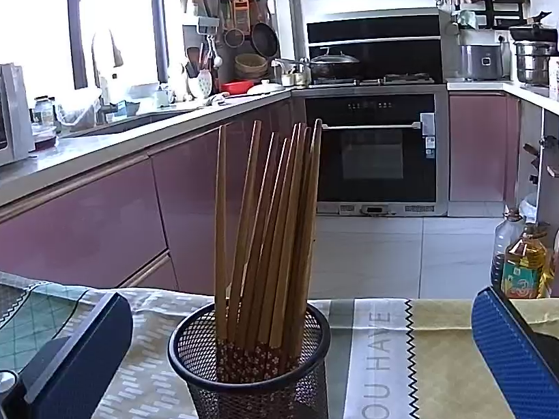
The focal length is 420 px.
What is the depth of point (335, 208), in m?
2.575
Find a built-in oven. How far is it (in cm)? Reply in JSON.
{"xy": [385, 136], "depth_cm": 235.8}
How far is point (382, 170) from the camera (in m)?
2.428
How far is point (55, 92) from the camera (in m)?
1.579
